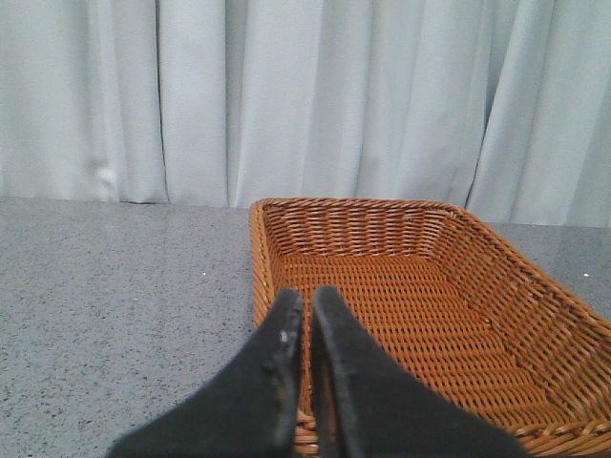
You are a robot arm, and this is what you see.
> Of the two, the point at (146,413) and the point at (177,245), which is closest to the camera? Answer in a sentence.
It looks like the point at (146,413) is nearer.
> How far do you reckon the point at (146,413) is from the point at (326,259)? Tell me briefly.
About 24.8 cm, straight-line.
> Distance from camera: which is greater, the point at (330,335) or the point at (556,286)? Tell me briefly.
Looks like the point at (556,286).
